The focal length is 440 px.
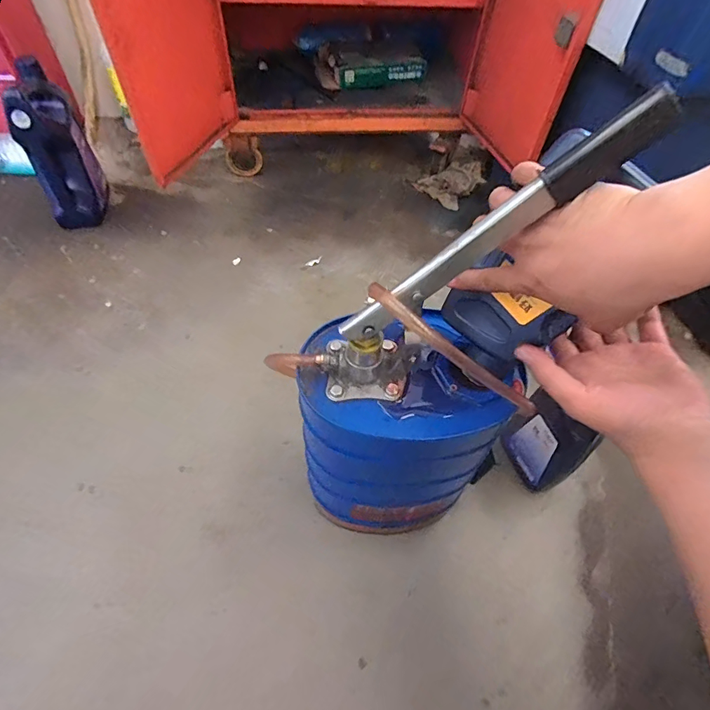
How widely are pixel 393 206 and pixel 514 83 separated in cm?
40.4

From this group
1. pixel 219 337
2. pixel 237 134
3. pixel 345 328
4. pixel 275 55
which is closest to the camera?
pixel 345 328

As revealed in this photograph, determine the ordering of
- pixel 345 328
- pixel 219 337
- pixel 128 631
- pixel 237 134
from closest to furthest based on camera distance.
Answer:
pixel 345 328 → pixel 128 631 → pixel 219 337 → pixel 237 134

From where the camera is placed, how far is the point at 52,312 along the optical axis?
2.998ft

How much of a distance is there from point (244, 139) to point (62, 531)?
37.26 inches

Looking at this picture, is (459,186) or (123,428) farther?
(459,186)

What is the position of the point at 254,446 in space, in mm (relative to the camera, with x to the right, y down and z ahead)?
(-178, 162, 787)

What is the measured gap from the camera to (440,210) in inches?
47.68

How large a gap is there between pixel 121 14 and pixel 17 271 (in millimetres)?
582

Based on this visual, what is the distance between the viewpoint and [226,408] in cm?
84.0

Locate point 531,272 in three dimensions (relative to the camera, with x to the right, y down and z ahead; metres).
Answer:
(0.139, -0.065, 0.346)

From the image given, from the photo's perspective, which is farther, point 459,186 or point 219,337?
point 459,186

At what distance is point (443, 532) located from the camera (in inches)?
27.25

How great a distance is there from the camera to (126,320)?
35.93 inches

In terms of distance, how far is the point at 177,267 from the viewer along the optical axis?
1.013m

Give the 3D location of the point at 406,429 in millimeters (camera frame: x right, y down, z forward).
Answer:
(53, 76, 457)

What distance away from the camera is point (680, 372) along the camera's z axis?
0.376m

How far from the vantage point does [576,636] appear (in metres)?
0.620

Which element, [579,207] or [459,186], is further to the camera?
[459,186]

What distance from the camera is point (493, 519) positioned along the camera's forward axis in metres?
0.708

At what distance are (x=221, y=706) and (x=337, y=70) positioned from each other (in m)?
1.374

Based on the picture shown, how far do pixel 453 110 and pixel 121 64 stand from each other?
80.1cm

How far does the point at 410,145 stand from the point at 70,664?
143.0 cm
